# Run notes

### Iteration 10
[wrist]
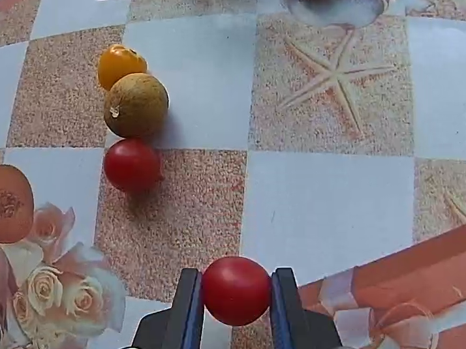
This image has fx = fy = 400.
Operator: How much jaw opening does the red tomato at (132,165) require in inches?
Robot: 0.9

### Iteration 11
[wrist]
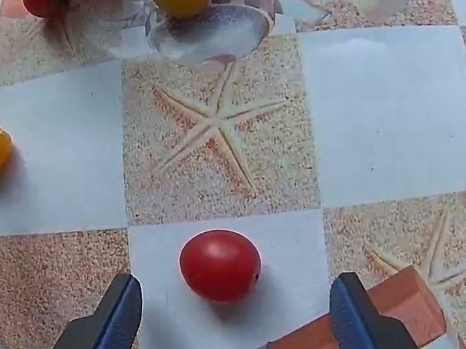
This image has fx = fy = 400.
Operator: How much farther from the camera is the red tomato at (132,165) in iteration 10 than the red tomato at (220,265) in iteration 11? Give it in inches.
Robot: 1.5
